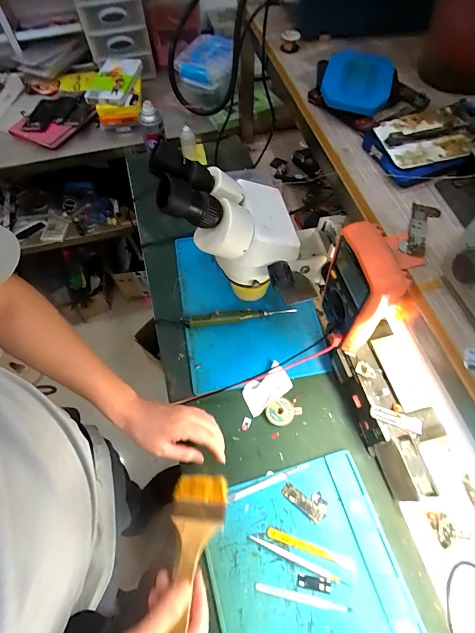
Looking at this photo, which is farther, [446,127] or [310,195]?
[310,195]

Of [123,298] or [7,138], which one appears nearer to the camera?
[7,138]

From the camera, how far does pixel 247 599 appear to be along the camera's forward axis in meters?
0.461

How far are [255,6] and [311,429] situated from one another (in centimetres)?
76.9

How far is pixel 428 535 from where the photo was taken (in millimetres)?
492

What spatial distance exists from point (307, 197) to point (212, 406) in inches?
20.54

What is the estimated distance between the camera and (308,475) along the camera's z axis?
20.92 inches

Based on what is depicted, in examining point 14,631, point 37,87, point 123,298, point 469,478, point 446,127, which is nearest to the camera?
point 14,631

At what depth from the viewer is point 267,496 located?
0.518 m

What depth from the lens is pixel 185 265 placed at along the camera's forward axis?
744 millimetres

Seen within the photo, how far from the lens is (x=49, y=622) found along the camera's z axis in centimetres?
29.2

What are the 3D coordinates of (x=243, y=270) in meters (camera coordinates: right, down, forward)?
(0.009, -0.065, 0.495)

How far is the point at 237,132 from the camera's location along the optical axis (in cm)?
90.6

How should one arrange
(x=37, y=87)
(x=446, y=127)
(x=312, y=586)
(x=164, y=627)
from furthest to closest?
(x=37, y=87) > (x=312, y=586) > (x=446, y=127) > (x=164, y=627)

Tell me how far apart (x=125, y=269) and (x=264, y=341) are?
0.933 m

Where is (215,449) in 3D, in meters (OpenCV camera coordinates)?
(-0.030, 0.183, 0.482)

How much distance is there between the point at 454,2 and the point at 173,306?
0.553 m

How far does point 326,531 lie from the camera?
494 millimetres

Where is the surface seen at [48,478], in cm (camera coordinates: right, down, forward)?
(-16.7, 14.4, 30.9)

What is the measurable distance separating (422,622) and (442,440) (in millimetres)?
238

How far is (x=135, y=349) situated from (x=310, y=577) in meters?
1.148

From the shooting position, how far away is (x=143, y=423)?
1.537 ft
